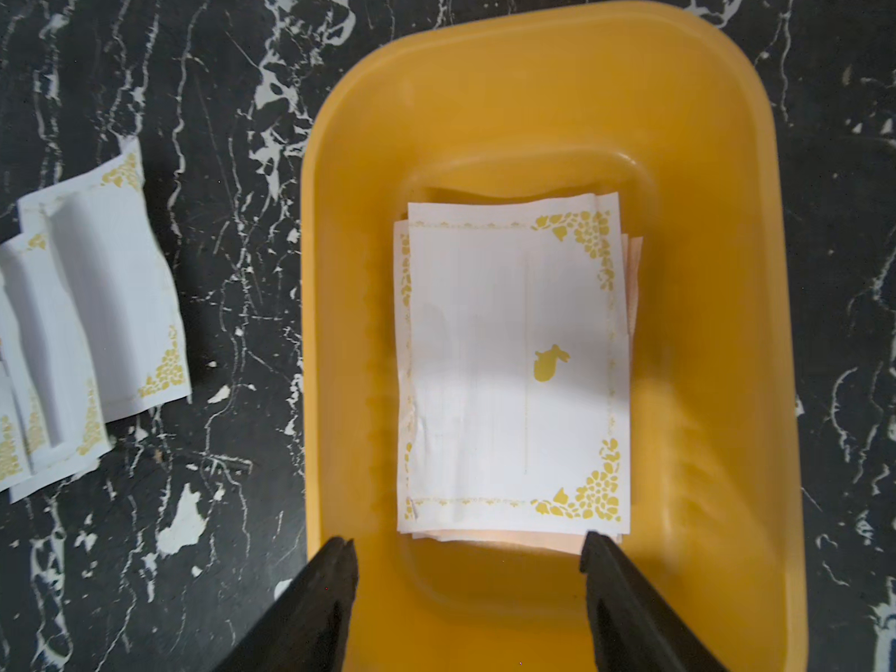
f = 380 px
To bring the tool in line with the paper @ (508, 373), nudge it right.
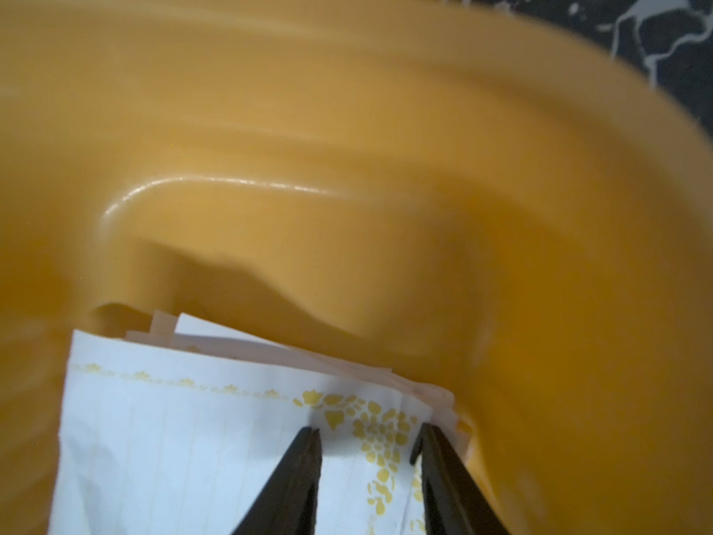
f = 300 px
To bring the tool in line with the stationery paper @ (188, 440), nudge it left.
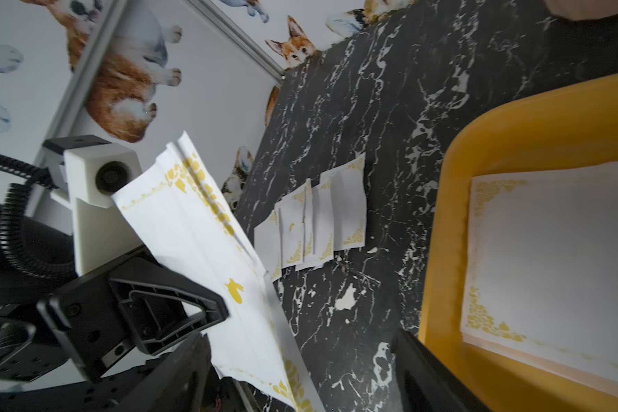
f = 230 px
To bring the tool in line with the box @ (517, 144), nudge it right.
